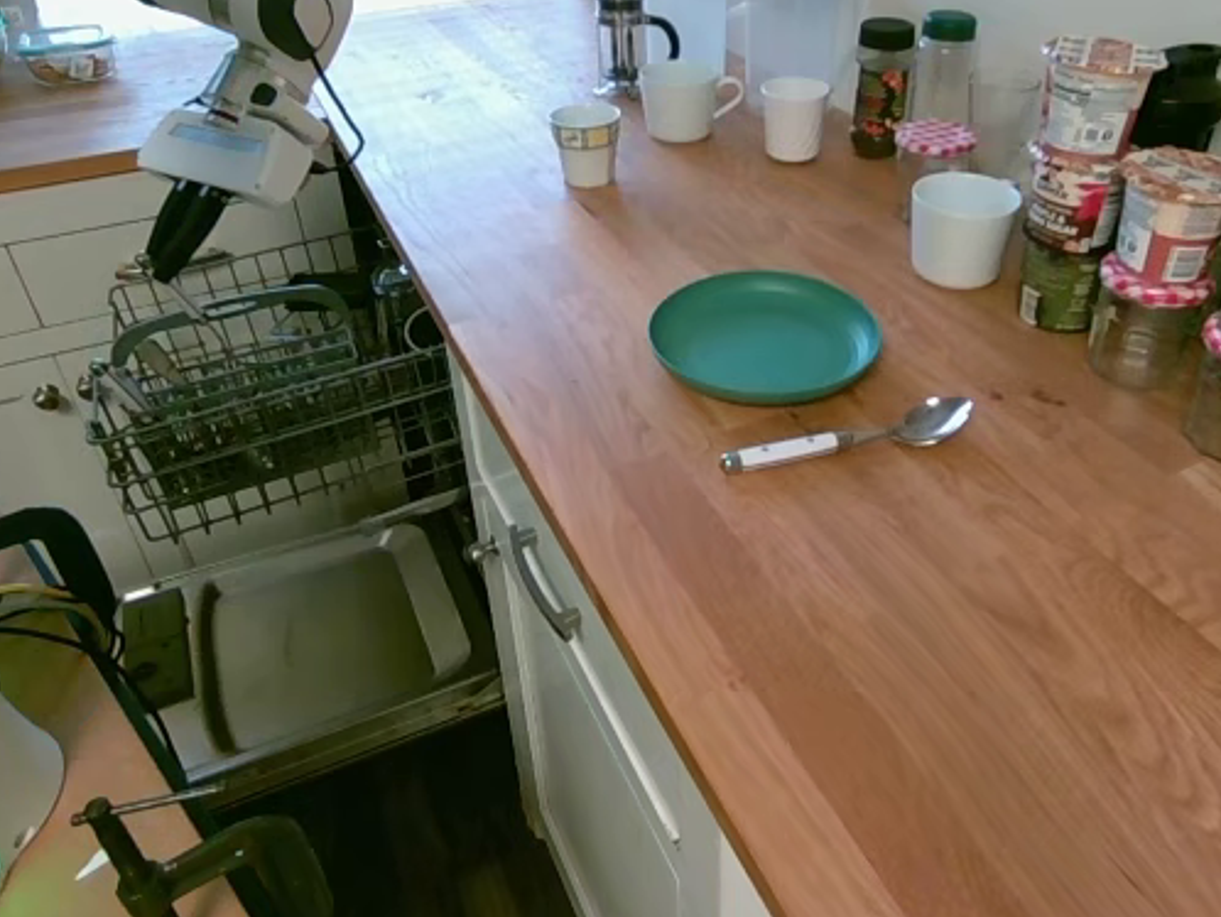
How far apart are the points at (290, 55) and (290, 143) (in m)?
0.09
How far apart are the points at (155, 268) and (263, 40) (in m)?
0.24
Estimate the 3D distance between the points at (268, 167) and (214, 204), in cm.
8.4
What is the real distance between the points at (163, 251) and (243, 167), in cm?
11.3
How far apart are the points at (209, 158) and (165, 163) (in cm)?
6.3
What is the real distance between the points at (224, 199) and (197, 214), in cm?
2.8
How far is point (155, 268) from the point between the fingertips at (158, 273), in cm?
1.6
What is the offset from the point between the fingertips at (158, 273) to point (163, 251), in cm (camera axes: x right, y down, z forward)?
1.0, -2.0, -0.9
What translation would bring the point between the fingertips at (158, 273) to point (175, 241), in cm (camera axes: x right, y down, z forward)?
2.2, -2.9, -0.9
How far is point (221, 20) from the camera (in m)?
0.86
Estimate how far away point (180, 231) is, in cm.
90.2
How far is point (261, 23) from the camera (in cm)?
85.6
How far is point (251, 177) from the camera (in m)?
0.88
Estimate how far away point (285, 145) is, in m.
0.89
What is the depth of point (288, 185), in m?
0.90
